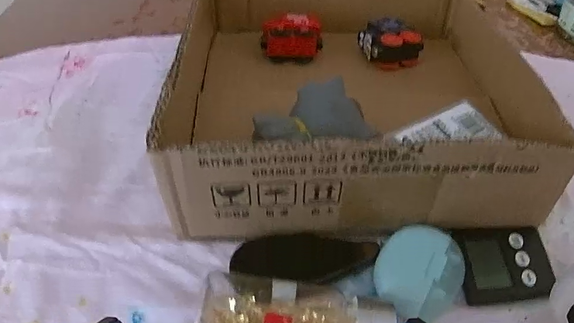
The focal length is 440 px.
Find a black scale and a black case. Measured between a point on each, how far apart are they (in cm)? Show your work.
Black scale: at (502, 265), depth ~ 23.9 cm
Black case: at (297, 260), depth ~ 24.2 cm
Offset in the image plane ~ 12.8 cm
Depth offset = 24.2 - 23.9 = 0.3 cm
Total distance = sqrt(offset in the image plane**2 + depth offset**2) = sqrt(12.8**2 + 0.3**2) = 12.8 cm
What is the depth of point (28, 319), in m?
0.227
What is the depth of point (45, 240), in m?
0.260
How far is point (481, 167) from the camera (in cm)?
21.2
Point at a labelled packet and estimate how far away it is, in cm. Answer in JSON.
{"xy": [449, 125], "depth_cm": 28.5}
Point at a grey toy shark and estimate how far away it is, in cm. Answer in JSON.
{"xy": [315, 113], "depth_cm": 25.2}
